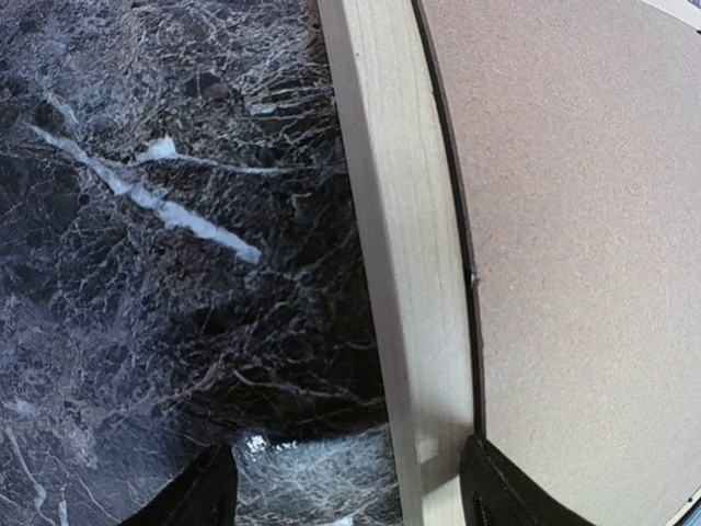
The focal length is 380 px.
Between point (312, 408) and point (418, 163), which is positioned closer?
point (418, 163)

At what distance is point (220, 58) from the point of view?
9.3 cm

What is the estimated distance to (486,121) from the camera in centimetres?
9.1

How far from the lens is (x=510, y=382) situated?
0.326 ft

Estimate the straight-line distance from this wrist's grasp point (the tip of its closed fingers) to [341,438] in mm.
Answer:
20

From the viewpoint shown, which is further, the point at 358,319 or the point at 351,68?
the point at 358,319

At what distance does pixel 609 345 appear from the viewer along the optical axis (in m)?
0.105

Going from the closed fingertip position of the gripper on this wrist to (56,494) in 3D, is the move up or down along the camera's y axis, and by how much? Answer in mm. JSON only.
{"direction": "down", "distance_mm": 32}

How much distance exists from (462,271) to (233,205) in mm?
62

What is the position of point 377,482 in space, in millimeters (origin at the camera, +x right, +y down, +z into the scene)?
(13, 77, 117)

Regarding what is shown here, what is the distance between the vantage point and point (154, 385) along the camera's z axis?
0.099 meters

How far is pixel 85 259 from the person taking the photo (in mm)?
91

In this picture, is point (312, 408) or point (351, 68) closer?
point (351, 68)

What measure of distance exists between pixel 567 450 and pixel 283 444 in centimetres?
10.1

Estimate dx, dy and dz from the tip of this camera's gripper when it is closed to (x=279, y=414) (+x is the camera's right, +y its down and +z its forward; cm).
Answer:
(-2.1, -0.8, 1.5)

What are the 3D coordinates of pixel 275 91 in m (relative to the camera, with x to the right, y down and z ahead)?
(-0.018, -0.049, 0.097)

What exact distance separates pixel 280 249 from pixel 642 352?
0.138 m

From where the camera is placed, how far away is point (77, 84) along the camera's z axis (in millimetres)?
84

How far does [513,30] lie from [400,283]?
84 mm

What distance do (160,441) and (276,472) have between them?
0.128ft

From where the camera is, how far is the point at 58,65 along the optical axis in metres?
0.082

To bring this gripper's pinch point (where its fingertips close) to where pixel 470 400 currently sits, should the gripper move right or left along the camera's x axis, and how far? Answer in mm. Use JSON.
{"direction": "right", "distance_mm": 32}

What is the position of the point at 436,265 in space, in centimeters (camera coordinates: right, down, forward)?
(2.2, 0.0, 8.6)

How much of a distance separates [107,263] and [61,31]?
0.078 meters

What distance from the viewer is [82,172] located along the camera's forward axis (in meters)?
0.088
